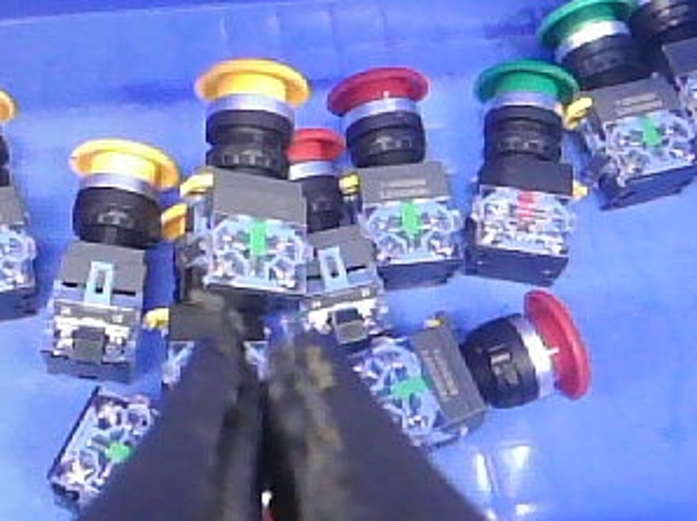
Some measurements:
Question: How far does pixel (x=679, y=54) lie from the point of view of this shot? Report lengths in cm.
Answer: 43.9 cm

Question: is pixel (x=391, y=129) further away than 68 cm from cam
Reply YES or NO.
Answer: NO

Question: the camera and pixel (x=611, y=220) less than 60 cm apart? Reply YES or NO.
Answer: YES

